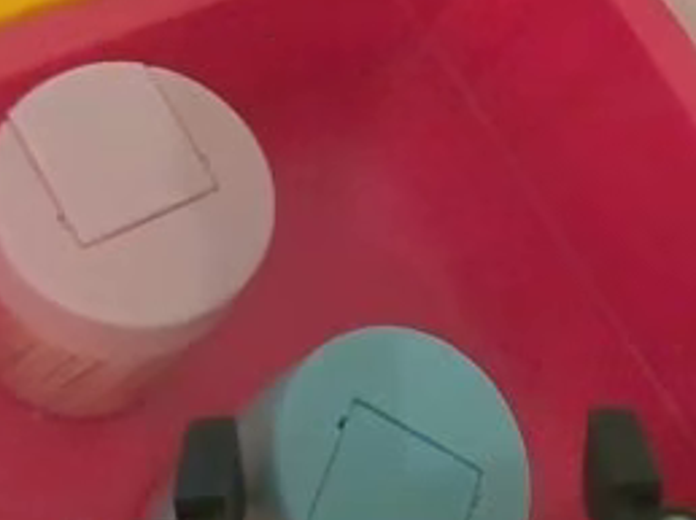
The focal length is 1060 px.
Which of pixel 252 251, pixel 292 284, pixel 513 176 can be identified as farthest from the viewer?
pixel 513 176

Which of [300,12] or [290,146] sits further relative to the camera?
[290,146]

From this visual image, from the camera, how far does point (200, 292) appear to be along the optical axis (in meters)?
0.180

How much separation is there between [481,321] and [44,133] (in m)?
0.146

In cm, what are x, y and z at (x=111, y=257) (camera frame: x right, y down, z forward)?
(-3.9, 0.0, 17.7)

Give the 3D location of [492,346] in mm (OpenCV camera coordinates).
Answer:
(39, 24, 289)

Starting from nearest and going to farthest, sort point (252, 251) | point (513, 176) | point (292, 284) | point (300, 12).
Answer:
point (252, 251) → point (300, 12) → point (292, 284) → point (513, 176)

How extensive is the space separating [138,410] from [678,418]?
150 mm

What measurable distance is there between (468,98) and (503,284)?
0.057 meters

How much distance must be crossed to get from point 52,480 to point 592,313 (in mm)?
154

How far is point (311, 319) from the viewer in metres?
0.274

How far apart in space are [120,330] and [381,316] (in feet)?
0.378

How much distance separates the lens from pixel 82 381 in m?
0.210

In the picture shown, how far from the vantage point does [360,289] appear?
28.2 centimetres

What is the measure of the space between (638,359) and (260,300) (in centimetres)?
11.1

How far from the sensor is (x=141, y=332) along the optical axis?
0.580 feet

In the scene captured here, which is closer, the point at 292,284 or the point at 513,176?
the point at 292,284

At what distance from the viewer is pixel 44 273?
17.2cm

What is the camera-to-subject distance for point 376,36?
28.7 cm

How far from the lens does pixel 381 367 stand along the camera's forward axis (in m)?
0.154

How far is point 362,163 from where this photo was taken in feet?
0.966

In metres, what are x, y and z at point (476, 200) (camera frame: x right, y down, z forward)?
(0.037, -0.017, 0.303)

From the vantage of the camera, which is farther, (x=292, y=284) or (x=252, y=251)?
(x=292, y=284)
